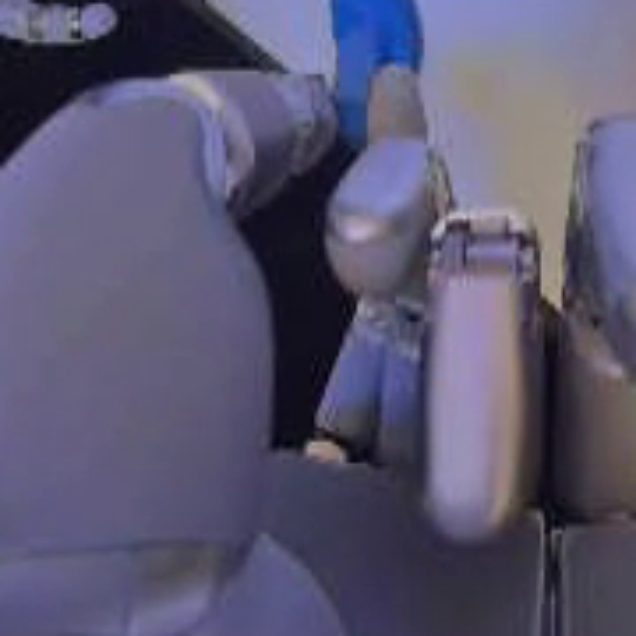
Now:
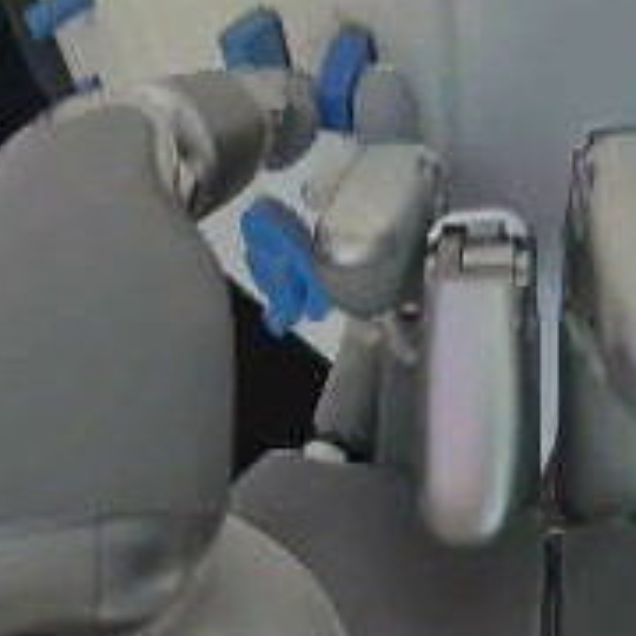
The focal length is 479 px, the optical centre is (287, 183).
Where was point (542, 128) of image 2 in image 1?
out of view
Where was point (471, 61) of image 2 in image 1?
out of view
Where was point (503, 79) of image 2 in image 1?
out of view
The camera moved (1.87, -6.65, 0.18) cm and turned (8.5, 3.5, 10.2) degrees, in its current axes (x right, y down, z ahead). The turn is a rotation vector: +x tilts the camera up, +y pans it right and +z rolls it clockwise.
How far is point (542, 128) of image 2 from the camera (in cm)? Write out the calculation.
In image 1: out of view, so can't triangulate
Estimated depth ≈ 10.6 cm
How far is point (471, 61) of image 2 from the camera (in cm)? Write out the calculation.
In image 1: out of view, so can't triangulate
Estimated depth ≈ 11.1 cm
